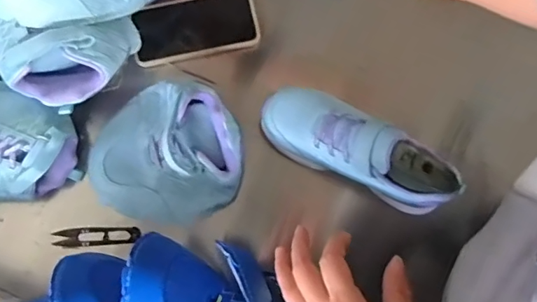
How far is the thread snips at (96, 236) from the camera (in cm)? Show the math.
Opposite edges: (52, 242), (140, 236)
True size: about 10.5 cm
Size in the image = sqrt((140 - 52)^2 + (242 - 236)^2) = 88 px
Focal length: about 480 px
Distance from the camera = focal length * true size / size in the image = 480 * 10.5 / 88 = 57.3 cm
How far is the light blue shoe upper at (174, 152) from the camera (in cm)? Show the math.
Opposite edges: (88, 155), (242, 154)
True size: about 17.9 cm
Size in the image = sqrt((242 - 88)^2 + (155 - 154)^2) = 154 px
Distance from the camera = focal length * true size / size in the image = 480 * 17.9 / 154 = 55.8 cm
